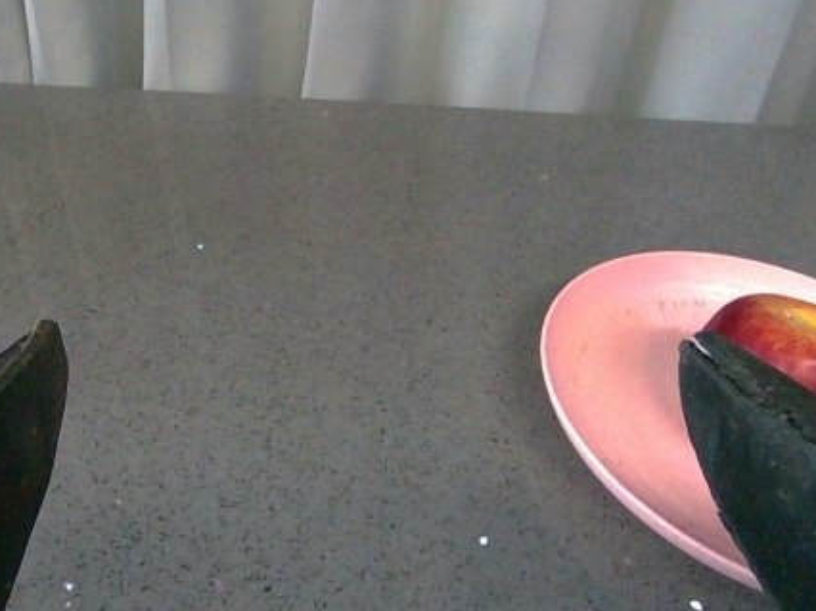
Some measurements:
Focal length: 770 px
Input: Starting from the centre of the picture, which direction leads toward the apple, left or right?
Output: Right.
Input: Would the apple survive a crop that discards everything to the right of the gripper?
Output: No.
